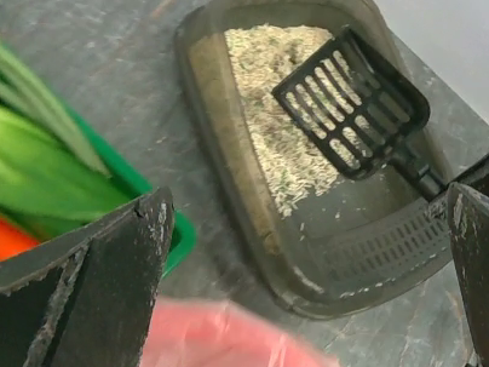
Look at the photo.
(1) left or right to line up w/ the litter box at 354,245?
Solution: Right
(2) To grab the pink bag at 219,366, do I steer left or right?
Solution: Left
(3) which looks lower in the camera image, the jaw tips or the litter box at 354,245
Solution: The litter box at 354,245
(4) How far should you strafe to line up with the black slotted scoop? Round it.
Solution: Right 5 centimeters
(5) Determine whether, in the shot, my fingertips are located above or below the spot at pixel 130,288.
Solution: Above
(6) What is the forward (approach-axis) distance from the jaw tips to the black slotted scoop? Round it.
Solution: 20 centimeters
